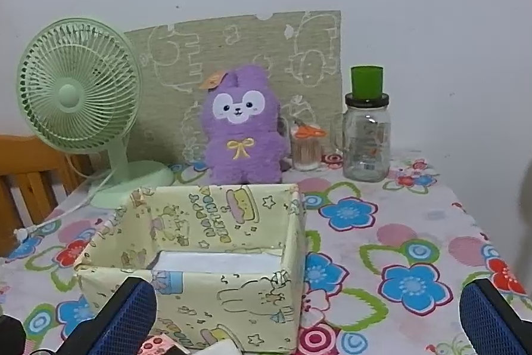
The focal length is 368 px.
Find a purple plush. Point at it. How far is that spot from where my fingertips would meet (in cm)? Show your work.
Where the fingertips would meet: at (310, 277), depth ≈ 12.9 cm
Purple plush: at (242, 125), depth ≈ 59.2 cm
Forward = object depth - fingertip depth = 59.2 - 12.9 = 46.3 cm
Right of the fingertips ≈ -10.7 cm
Down from the fingertips ≈ -12.0 cm
Distance = √(forward² + right² + down²) = √(46.3² + (-10.7)² + (-12.0)²) = 49.0 cm
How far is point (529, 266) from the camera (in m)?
0.894
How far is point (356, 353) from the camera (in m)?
0.299
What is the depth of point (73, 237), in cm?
48.3
